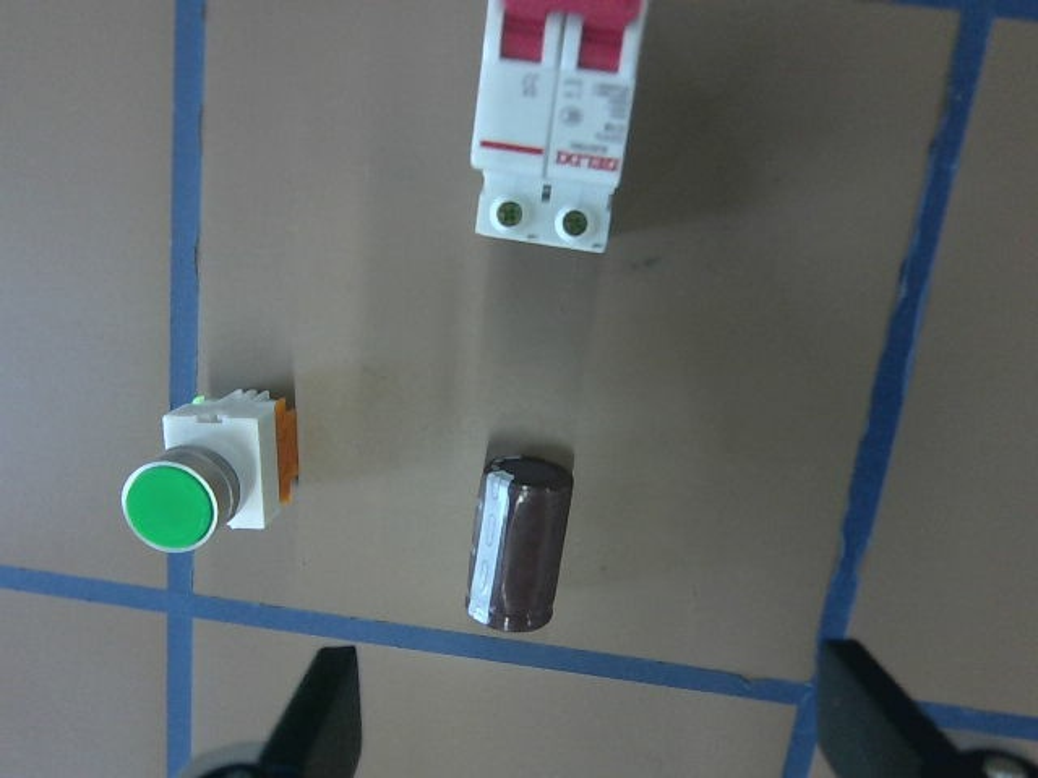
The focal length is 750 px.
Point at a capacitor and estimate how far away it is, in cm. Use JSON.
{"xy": [524, 490], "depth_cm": 24.0}
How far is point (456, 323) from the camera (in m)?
0.255
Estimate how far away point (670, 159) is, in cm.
23.8
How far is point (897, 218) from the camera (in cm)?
23.7
